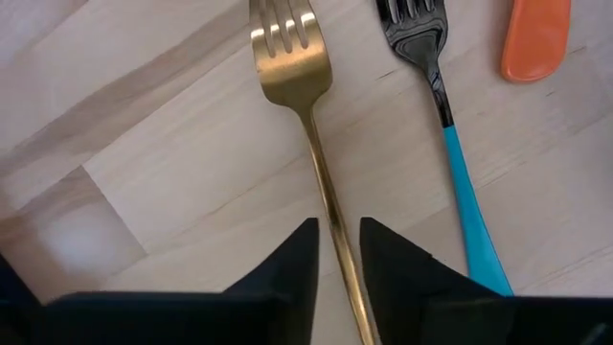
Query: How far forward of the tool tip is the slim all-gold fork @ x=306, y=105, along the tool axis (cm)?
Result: 1.9 cm
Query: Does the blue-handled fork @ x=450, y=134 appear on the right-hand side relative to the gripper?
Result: Yes
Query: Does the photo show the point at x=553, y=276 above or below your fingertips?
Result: Below
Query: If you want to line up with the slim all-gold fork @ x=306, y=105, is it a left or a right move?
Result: Left
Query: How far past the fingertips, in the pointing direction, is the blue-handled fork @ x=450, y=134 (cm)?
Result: 1.7 cm
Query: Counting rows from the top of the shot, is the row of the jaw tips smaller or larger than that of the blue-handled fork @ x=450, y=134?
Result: Larger
